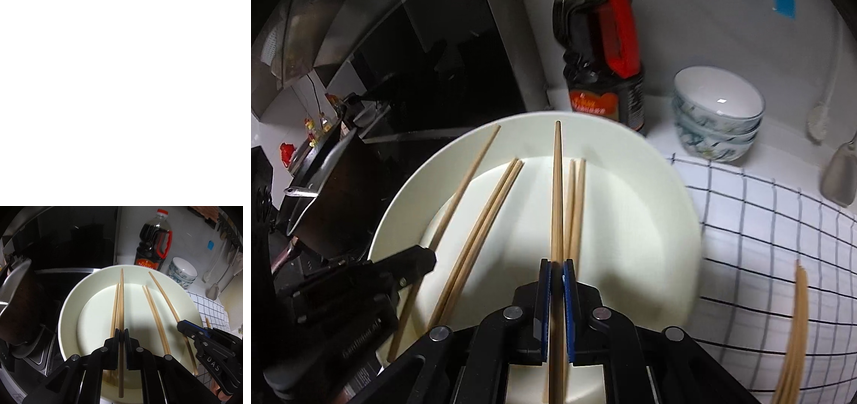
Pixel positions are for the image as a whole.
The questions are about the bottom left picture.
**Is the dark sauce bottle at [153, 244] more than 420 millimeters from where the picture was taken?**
no

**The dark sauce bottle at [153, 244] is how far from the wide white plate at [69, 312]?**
275 millimeters

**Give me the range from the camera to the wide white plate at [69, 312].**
158 millimeters

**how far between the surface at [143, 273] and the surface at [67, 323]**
220 millimeters

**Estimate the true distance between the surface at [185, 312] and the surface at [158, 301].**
83 millimeters

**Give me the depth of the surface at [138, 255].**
262 millimeters

